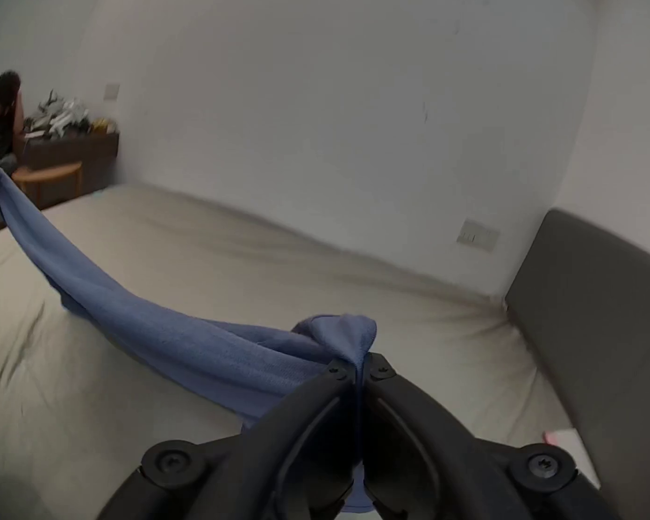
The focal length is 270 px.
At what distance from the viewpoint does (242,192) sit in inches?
45.09

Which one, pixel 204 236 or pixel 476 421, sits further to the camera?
pixel 204 236

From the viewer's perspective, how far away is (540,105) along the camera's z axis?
2.283 ft

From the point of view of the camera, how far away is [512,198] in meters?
0.880

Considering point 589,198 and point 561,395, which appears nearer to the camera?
point 561,395

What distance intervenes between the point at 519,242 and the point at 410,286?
542mm

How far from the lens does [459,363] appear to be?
25.00 inches

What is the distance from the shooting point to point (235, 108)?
0.998m

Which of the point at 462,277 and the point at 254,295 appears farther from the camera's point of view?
the point at 462,277

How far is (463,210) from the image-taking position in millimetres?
956

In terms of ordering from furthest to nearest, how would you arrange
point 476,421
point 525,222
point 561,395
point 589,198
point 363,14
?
point 525,222, point 363,14, point 589,198, point 561,395, point 476,421

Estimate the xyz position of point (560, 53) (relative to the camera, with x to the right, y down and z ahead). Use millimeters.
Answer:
(959, -879, 560)

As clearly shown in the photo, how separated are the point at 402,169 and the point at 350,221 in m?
0.299

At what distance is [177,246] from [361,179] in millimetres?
726

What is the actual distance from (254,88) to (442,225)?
3.240 ft

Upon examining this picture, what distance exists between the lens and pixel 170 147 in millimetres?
1140

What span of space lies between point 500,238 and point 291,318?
908mm

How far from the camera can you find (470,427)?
17.48 inches

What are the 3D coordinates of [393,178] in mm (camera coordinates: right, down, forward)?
(263, -320, 978)

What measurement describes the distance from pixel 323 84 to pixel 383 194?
1.664ft

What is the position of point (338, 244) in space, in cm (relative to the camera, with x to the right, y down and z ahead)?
(5.8, -6.6, 113.9)

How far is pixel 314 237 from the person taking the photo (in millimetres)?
1150

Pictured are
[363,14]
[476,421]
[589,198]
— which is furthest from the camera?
[363,14]
